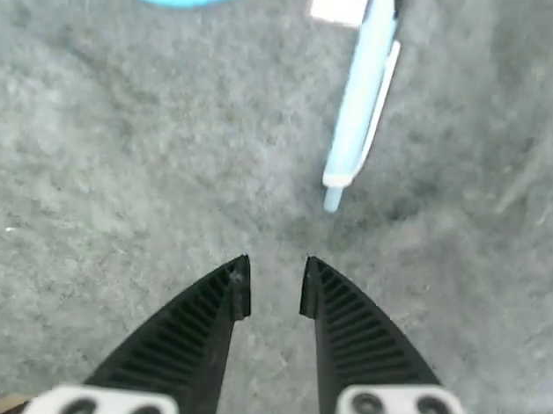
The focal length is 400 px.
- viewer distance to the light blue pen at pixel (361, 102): 5.4 inches.
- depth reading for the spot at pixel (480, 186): 5.9 inches.
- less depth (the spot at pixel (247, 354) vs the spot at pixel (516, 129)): The spot at pixel (516, 129).
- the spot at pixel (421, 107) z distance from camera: 5.5 inches.
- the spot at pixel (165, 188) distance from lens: 5.8 inches.
